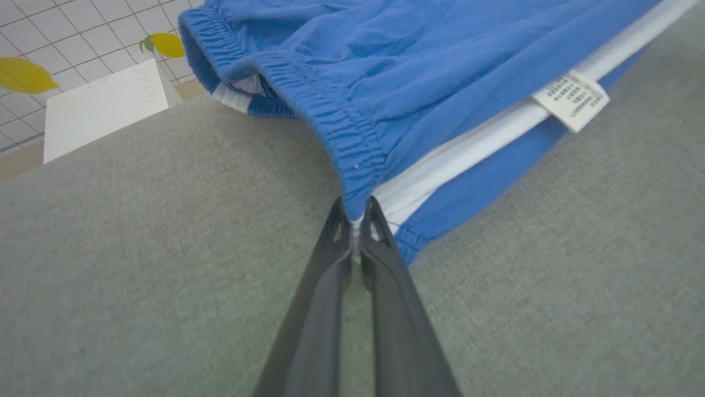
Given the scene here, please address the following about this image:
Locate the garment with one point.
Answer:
(428, 57)

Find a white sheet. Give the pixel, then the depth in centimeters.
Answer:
[102,108], 50.2 centimeters

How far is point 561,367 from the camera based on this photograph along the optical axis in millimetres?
106

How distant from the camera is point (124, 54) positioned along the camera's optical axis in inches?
20.90

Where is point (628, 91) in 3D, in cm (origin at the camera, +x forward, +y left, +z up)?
(17.3, -17.1, 6.6)

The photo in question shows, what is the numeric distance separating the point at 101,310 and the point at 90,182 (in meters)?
0.079

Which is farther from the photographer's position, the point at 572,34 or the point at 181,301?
the point at 572,34

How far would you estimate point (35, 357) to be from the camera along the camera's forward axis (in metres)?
0.112

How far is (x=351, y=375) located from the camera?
106 mm

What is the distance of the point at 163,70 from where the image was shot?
568 mm

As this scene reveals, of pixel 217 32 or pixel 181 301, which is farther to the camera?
pixel 217 32

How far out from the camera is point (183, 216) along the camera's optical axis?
0.141 m

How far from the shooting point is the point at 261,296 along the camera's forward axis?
121mm

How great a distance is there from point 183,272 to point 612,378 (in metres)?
0.173

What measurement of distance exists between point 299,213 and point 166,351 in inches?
3.01

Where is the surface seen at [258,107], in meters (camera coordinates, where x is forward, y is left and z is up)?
(0.166, 0.055, 0.054)

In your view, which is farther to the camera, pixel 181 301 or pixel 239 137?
pixel 239 137

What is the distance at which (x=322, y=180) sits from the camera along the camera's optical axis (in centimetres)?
14.8

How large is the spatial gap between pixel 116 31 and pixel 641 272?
0.757 m

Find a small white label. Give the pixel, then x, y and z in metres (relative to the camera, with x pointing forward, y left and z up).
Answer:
[571, 99], at (0.138, -0.107, 0.048)
